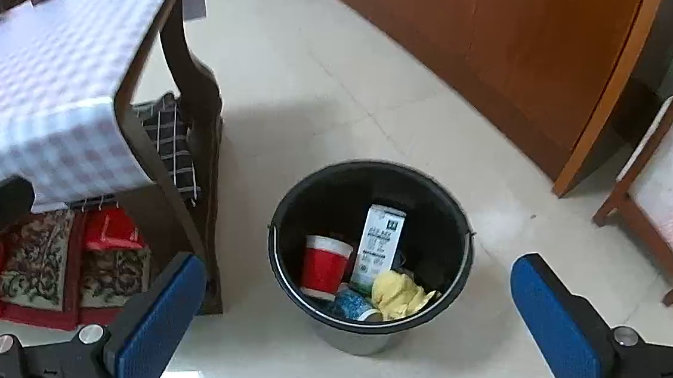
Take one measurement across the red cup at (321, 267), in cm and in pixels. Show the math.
True size: about 5.8 cm
Edge pixels: (303, 263), (345, 273)
Size in pixels = sqrt((345 - 303)^2 + (273 - 263)^2) = 43 px
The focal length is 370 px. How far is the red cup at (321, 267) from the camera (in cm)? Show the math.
Distance from the camera = focal length * true size / size in pixels = 370 * 5.8 / 43 = 49.9 cm
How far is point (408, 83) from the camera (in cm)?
104.4
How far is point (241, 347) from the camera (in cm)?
52.2
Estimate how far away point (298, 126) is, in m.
0.90
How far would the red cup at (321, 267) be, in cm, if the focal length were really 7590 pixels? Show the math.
Distance from the camera = focal length * true size / size in pixels = 7590 * 5.8 / 43 = 1023.8 cm
